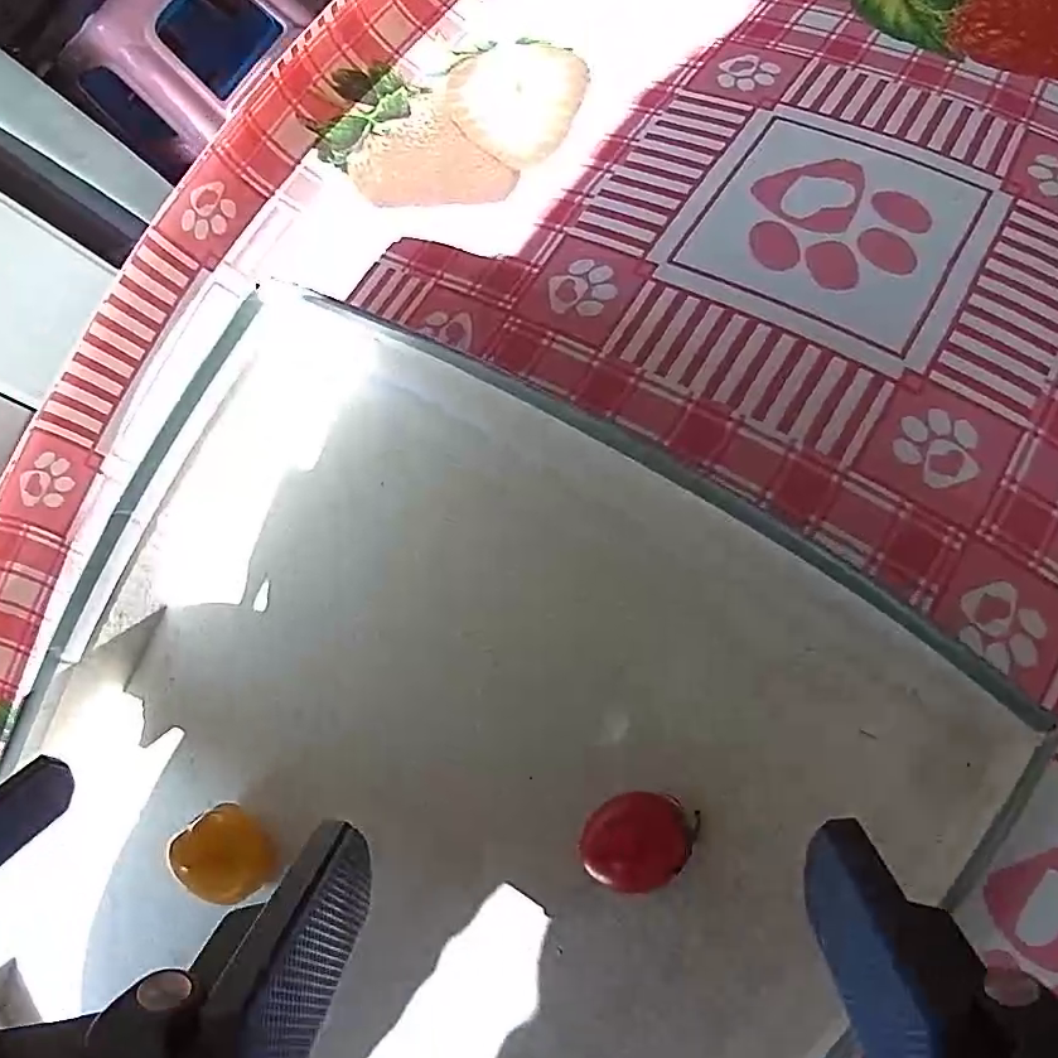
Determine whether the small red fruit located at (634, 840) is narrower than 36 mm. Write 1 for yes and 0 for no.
1
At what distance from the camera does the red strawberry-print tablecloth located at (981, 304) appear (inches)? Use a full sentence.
Seen from the camera, the red strawberry-print tablecloth located at (981, 304) lies at a depth of 5.9 in.
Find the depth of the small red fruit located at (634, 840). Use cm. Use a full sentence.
Along the camera's viewing axis, the small red fruit located at (634, 840) is 13.8 cm out.
